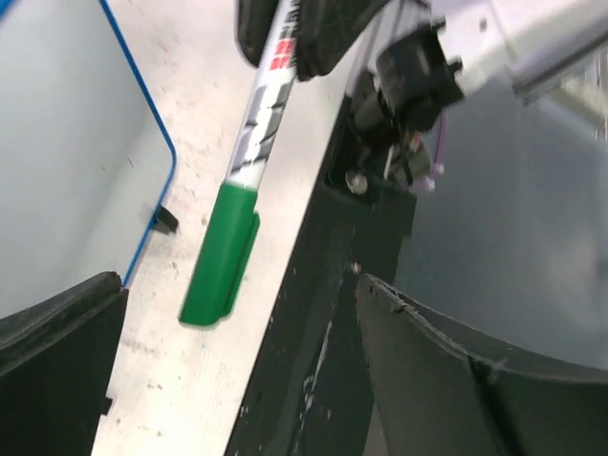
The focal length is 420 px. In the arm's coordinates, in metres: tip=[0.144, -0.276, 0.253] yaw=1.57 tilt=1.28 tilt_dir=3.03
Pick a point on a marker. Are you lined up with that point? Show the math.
Marker: pixel (232, 227)
Spot straight below the gripper: (146, 348)
Error right in the image ≈ -0.016 m (as if seen from straight overhead; perspective puts the point's pixel right of the landing spot)
Error up in the image ≈ 0.004 m
Image right, in the arm's axes = (cos(yaw), sin(yaw)) = (cos(1.57), sin(1.57)) = (0.001, 1.000)
Image up, in the arm's axes = (-sin(yaw), cos(yaw)) = (-1.000, 0.001)
Move = error right * image right + error up * image up = -0.016 * (0.001, 1.000) + 0.004 * (-1.000, 0.001) = (-0.004, -0.016) m
Goal = tip + move = (0.144, -0.276) + (-0.004, -0.016) = (0.140, -0.292) m
Distance to move = sqrt((-0.004)^2 + (-0.016)^2) = 0.016 m
Lined up (within 0.02 m)? 0.016 < 0.02, so yes
